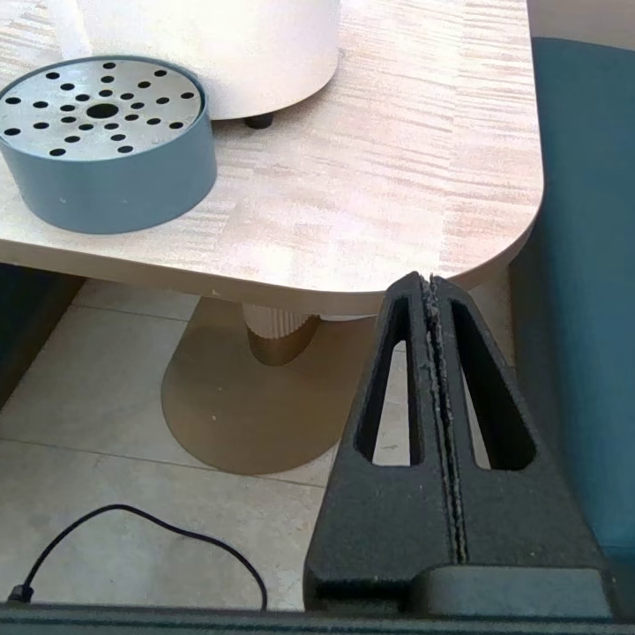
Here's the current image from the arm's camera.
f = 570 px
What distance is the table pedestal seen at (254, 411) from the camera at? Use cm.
109.9

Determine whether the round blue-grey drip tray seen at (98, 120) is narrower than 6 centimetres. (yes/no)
No

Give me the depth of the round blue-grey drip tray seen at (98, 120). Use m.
0.320

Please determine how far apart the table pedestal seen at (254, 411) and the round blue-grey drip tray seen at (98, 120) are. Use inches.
32.9

